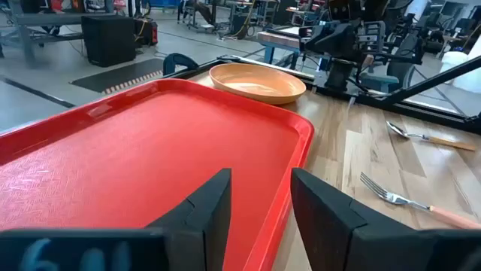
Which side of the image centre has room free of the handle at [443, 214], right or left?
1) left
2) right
1

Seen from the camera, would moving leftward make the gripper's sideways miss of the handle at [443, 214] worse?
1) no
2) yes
2

